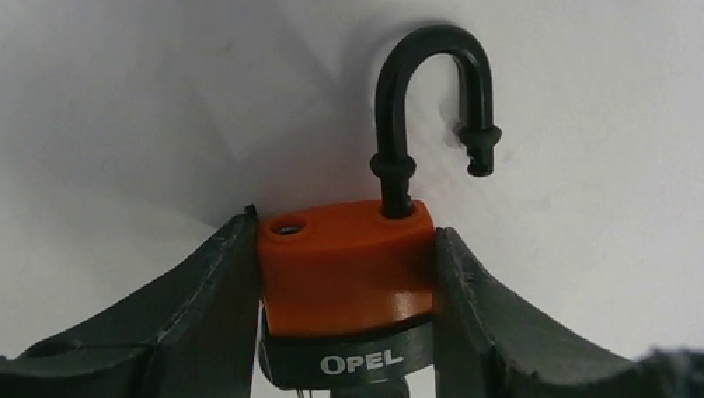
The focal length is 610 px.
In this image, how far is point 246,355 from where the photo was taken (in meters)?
0.119

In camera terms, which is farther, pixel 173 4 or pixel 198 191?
pixel 198 191

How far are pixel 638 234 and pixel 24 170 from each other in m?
0.184

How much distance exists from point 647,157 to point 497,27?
77mm

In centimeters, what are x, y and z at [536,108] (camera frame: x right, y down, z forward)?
(4.9, -2.4, 16.0)

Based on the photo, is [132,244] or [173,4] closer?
[173,4]

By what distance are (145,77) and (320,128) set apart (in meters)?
0.041

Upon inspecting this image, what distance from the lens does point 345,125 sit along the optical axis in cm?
14.5

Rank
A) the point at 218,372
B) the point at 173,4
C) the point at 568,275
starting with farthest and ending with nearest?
the point at 568,275
the point at 173,4
the point at 218,372

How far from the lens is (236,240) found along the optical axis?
0.417 ft

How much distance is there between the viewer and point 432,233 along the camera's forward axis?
0.472ft

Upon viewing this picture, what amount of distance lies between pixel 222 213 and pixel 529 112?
84mm

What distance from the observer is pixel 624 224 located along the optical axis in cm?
20.0

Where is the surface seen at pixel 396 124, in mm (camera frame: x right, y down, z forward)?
(10, -17, 137)

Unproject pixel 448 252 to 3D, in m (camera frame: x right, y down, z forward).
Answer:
(0.019, 0.010, 0.117)

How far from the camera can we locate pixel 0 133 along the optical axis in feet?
0.400

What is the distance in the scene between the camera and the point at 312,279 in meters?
0.140

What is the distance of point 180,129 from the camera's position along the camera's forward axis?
13.3 cm

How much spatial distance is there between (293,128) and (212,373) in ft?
0.214

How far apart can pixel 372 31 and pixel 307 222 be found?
0.048 metres

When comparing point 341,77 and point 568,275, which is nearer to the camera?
point 341,77

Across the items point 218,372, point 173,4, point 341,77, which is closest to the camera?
point 218,372

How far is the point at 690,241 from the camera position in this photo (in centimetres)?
21.8
